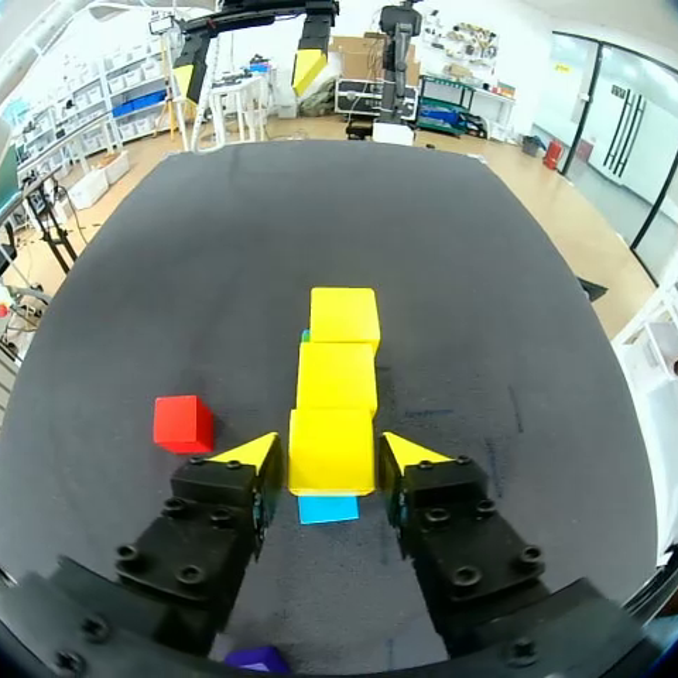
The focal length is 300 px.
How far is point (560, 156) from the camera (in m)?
2.902
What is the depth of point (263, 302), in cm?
24.8
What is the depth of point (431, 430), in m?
0.189
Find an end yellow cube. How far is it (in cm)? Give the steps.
Location: (342, 311)
Edges: (310, 320), (377, 320)
Size in the image = 377 − 310 = 67 px
Real size ≈ 3.0 cm
Depth = focal length × real size / size in the image = 300 × 3.0 / 67 = 13.4 cm
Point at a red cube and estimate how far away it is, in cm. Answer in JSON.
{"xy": [182, 420], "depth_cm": 15.4}
